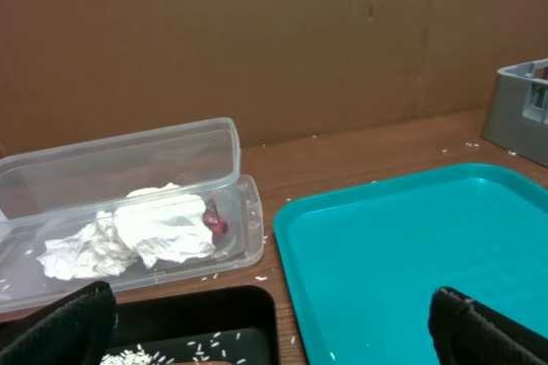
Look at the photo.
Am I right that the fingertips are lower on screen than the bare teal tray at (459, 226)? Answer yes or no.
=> yes
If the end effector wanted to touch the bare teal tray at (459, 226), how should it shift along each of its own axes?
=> 19.8 centimetres to the right; 12.4 centimetres down; 22.6 centimetres forward
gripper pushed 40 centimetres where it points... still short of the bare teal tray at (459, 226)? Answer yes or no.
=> no
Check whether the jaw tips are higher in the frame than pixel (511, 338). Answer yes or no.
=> yes
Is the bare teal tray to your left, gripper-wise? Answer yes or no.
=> no
